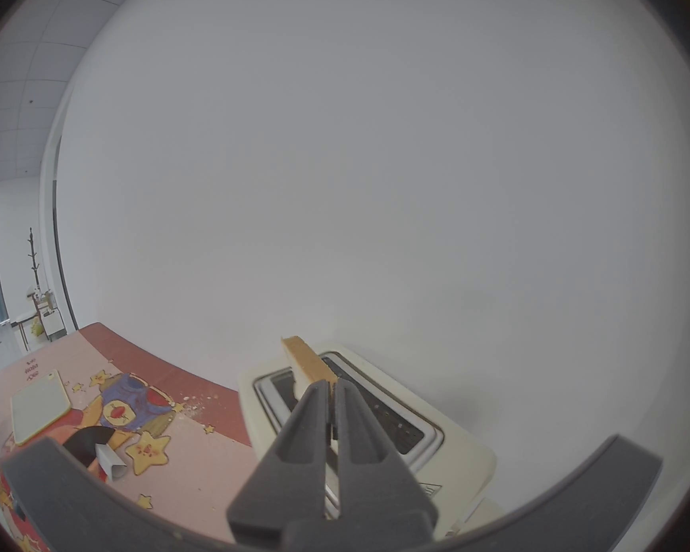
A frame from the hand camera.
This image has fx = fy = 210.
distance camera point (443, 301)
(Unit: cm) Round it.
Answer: 21 cm
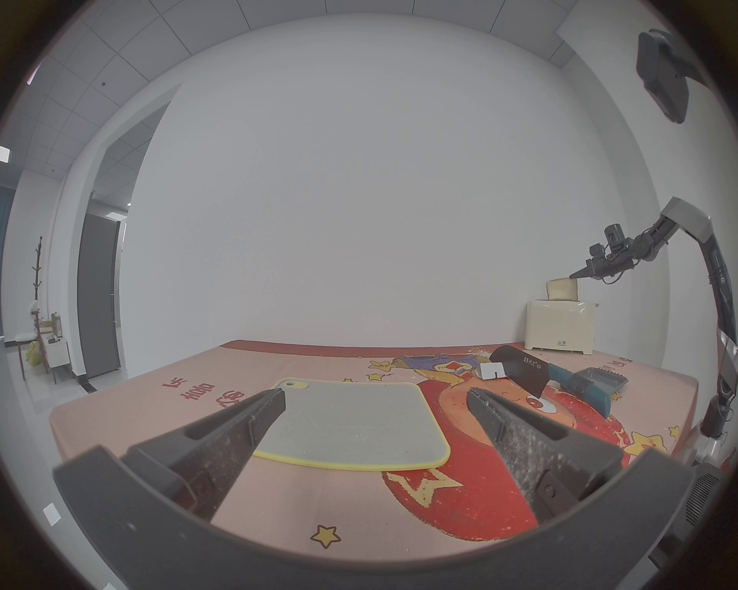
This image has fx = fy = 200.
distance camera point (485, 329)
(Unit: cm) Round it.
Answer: 62 cm
